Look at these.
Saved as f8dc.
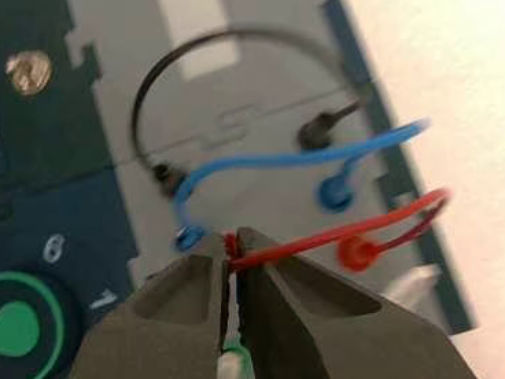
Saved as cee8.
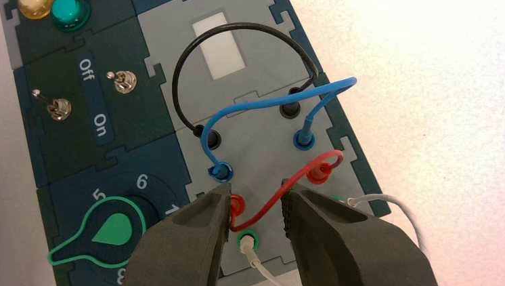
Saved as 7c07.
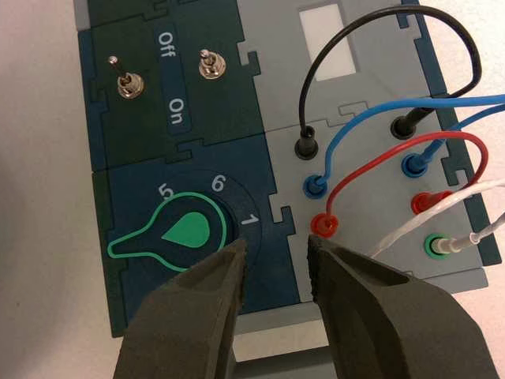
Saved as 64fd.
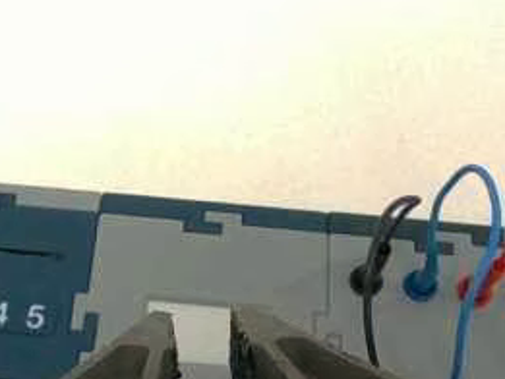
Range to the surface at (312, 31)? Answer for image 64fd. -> 0.528 m
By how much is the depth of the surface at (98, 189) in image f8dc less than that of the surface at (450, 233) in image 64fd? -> 0.146 m
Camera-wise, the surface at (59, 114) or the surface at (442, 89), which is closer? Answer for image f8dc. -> The surface at (59, 114)
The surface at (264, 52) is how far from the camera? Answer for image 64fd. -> 0.517 m
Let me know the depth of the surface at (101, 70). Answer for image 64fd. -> 0.499 m
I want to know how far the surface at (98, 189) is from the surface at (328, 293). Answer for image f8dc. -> 0.151 m
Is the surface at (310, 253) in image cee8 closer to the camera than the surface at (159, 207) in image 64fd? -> Yes
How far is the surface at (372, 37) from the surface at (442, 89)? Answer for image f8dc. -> 0.047 m
